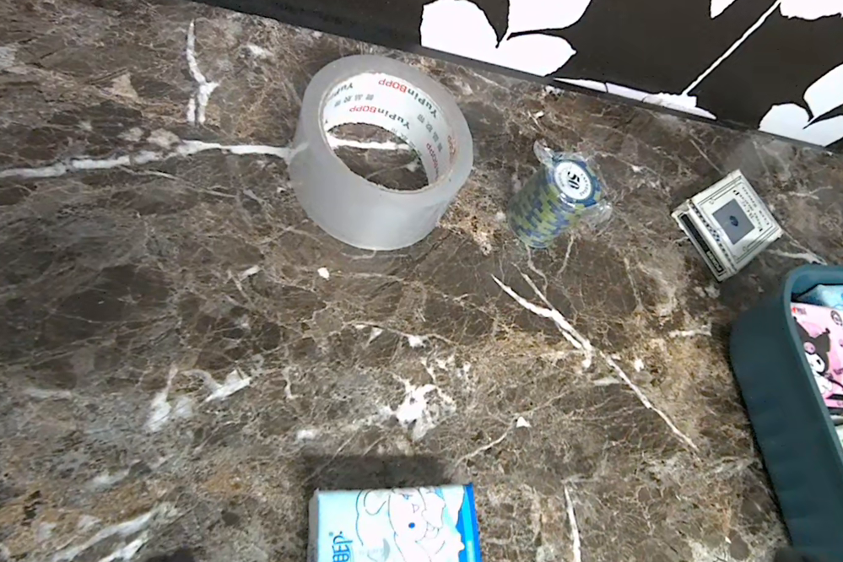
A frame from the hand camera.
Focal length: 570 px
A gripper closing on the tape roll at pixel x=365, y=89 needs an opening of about 9.0 cm.
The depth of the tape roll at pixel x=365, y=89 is 34.0 cm.
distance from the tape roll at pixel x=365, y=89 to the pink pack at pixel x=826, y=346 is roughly 33.7 cm
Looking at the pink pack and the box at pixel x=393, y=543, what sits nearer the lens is the box.
